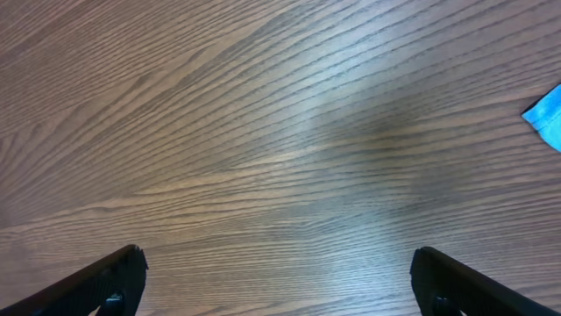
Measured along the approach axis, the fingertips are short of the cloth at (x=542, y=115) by 13.1 cm.
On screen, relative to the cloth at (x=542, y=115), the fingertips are lower.
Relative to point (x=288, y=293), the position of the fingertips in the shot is higher.
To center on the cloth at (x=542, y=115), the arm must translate right.
